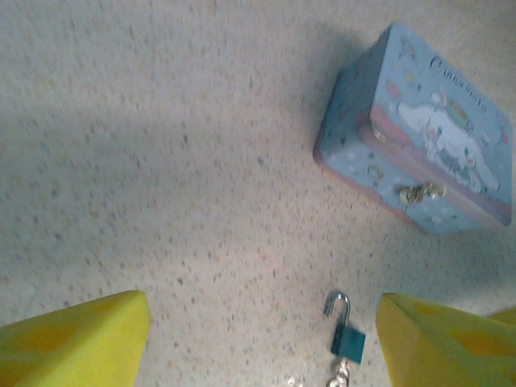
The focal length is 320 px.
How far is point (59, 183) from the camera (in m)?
0.197
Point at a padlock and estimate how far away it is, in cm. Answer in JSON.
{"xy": [348, 343], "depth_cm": 24.9}
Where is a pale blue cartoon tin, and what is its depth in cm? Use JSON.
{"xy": [411, 133], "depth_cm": 24.3}
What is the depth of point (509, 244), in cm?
39.9
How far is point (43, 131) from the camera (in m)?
0.200
